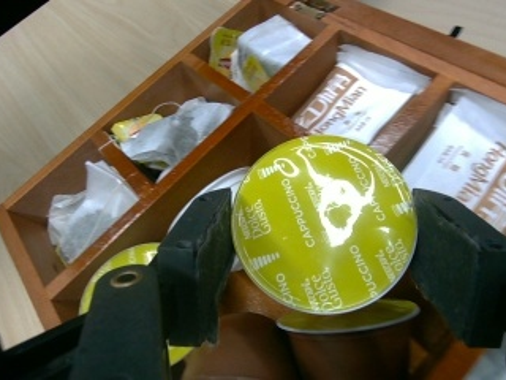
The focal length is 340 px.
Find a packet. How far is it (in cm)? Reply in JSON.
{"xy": [497, 159], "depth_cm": 13.5}
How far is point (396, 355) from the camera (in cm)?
11.1
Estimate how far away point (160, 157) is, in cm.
16.4
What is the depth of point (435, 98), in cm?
14.0
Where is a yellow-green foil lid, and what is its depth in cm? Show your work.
Pixel: (324, 217)
Opposite edges: (233, 224), (416, 224)
Span in the image = 416 − 233 = 183 px
Real span ≈ 4.7 cm
Distance = focal length × real span / span in the image = 340 × 4.7 / 183 = 8.7 cm
